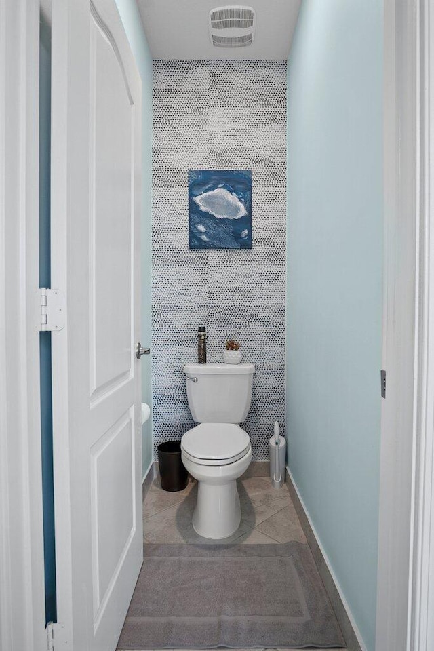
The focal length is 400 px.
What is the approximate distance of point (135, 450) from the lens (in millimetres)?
1581

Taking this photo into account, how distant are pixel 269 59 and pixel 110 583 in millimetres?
2908

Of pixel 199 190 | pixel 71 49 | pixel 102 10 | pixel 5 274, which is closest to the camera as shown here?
pixel 5 274

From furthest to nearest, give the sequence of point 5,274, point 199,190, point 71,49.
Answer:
point 199,190 > point 71,49 > point 5,274

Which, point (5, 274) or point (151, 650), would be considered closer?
point (5, 274)

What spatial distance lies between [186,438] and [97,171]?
139 cm

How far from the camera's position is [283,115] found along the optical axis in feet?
8.53

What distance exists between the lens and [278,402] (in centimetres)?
268

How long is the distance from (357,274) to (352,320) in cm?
15

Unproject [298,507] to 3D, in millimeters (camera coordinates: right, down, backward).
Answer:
(430, 966, -2148)

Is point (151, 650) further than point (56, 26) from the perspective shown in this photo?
Yes

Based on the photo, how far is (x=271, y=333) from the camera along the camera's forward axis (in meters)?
2.66

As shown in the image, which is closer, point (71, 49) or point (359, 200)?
point (71, 49)

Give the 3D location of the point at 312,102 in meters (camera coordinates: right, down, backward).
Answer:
(0.44, -1.03, -1.87)

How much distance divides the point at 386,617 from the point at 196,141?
256cm

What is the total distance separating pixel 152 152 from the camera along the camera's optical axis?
260 cm

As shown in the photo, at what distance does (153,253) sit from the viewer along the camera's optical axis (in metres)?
2.62

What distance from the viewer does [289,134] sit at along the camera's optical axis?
2.49m

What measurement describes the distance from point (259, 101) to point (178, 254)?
3.65 ft

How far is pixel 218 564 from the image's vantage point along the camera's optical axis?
68.6 inches

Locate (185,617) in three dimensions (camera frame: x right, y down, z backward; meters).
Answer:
(-0.11, 1.04, -1.44)

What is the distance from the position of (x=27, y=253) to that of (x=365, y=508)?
1126mm

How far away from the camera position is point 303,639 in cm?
134
